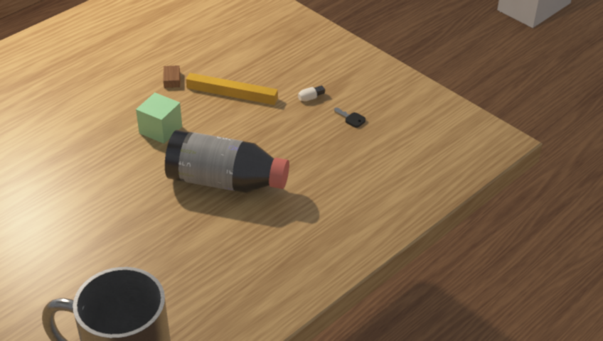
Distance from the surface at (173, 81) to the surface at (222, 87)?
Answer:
About 6 centimeters.
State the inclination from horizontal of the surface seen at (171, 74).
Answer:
About 0°.
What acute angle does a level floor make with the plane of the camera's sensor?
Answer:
About 47°.
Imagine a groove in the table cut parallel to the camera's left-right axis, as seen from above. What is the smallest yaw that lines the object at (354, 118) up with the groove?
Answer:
About 40°.
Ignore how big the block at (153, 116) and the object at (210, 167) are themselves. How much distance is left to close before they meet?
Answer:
About 3 centimeters.
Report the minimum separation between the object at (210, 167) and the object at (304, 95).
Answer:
About 12 centimeters.
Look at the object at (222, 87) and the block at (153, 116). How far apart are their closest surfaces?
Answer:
About 6 centimeters.
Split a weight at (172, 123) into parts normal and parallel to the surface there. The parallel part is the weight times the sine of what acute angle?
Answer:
About 90°.
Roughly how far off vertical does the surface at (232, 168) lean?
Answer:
About 36°.
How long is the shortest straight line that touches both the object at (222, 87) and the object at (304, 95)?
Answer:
About 2 centimeters.
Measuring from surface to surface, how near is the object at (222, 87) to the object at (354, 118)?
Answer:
About 7 centimeters.
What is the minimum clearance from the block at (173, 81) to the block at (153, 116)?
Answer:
About 5 centimeters.
